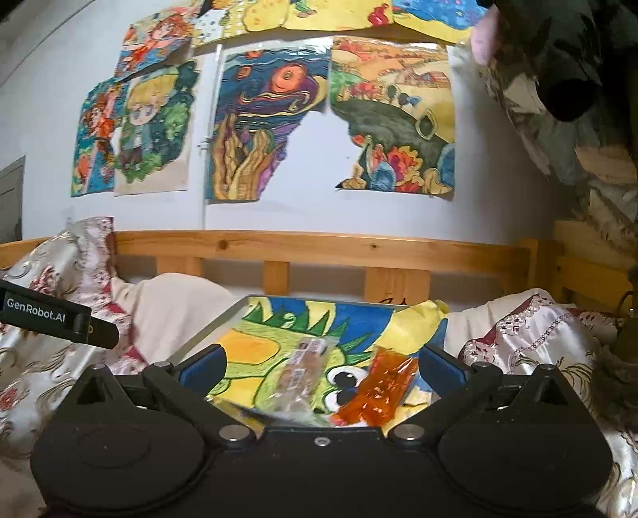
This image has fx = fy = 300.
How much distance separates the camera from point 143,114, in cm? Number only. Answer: 58.5
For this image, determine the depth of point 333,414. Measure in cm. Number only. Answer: 29.9
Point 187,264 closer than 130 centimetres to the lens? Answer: yes
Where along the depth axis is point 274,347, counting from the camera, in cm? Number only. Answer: 43.5
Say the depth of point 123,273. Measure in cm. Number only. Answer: 59.8
